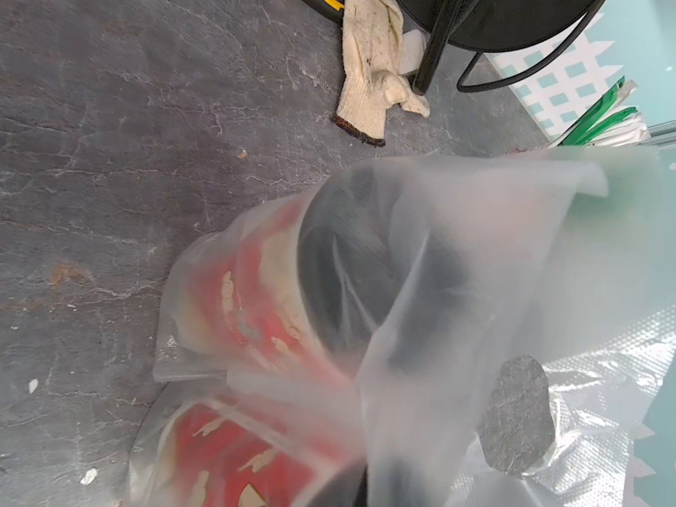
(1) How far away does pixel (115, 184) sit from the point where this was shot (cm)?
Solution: 26.6
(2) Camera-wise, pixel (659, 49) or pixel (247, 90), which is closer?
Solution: pixel (247, 90)
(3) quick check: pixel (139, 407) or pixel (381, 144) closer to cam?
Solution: pixel (139, 407)
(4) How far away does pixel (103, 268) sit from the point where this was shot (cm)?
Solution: 25.8
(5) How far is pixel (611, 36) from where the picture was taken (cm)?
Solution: 57.2
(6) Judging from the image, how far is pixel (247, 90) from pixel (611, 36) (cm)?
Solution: 59.5
